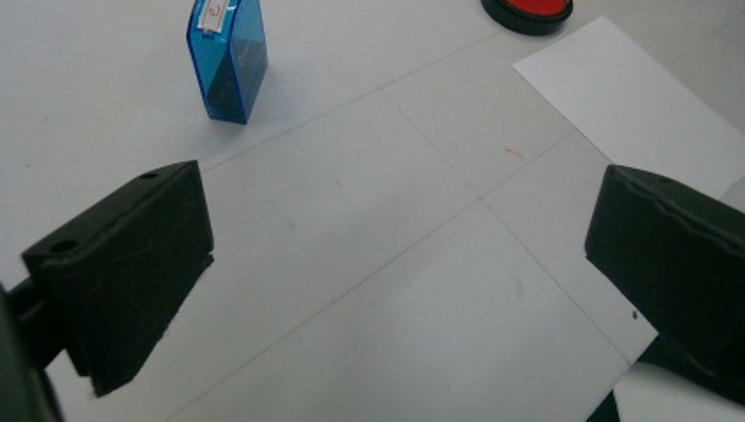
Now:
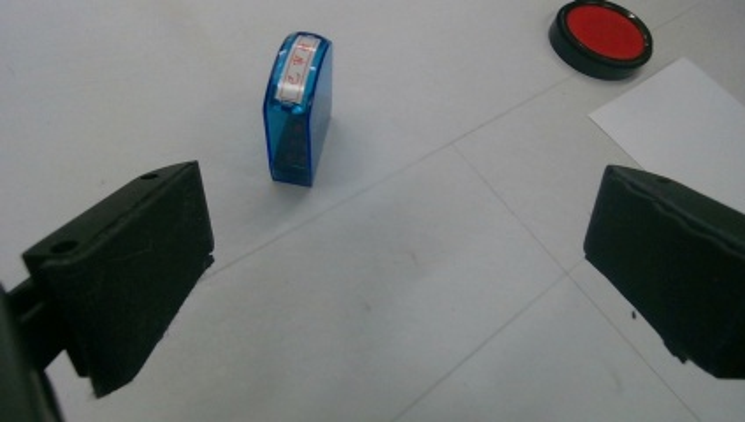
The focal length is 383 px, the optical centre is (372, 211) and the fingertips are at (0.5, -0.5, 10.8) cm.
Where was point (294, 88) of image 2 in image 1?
[214, 18]
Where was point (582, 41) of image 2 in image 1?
[509, 1]
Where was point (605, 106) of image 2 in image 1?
[528, 58]
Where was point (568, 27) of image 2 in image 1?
out of view
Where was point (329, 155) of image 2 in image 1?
[264, 97]
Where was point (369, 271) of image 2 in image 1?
[296, 195]
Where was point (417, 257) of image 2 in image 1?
[342, 183]
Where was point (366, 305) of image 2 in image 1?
[291, 223]
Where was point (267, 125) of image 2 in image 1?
[194, 58]
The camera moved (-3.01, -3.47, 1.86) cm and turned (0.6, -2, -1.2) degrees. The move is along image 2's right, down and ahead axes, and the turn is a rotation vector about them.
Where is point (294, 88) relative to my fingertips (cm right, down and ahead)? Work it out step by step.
In image 1: (214, 18)
Lens distortion: small
Corrected for the turn = (214, 18) rotated by (-0.6, 2, 1.2) degrees = (234, 22)
Disparity in y = 22 - 88 = -66 px
Pixels from centre = 22 - 211 = -189 px
Depth = (focal length × move down - pixels from centre × move ahead) / disparity = (383 × (-3.47) - (-189) × 1.86) / (-66) = (-1329.01 - (-351.54)) / (-66) = -977.47 / (-66) = 14.8 cm
Right of the camera = (x - centre x) × depth / focal length = (294 - 372) × 14.8 / 383 = -3.0 cm
Down from the camera = (y - centre y) × depth / focal length = (88 - 211) × 14.8 / 383 = -4.8 cm
From the fingertips = (right, down, depth) - fingertips = (-3.0, -4.8, 14.8) - (0.5, -0.5, 10.8) = (-3.5, -4.3, 4.0) cm
Between the fingers? no
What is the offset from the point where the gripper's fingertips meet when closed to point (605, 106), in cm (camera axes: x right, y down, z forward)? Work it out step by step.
In image 1: (528, 58)
Lens distortion: small
Corrected for the turn = (528, 58) rotated by (-0.6, 2, 1.2) degrees = (546, 64)
Disparity in x = 546 - 605 = -59 px
Pixels from centre = 546 - 372 = 174 px
Depth = (focal length × move right - pixels from centre × move ahead) / disparity = (383 × (-3.01) - 174 × 1.86) / (-59) = (-1152.83 - 323.64) / (-59) = -1476.47 / (-59) = 25.0 cm
Right of the camera ≈ 15.4 cm
Down from the camera ≈ -6.9 cm
From the fingertips = (right, down, depth) - fingertips = (15.4, -6.9, 25.0) - (0.5, -0.5, 10.8) = (14.9, -6.4, 14.2) cm
Between the fingers? no
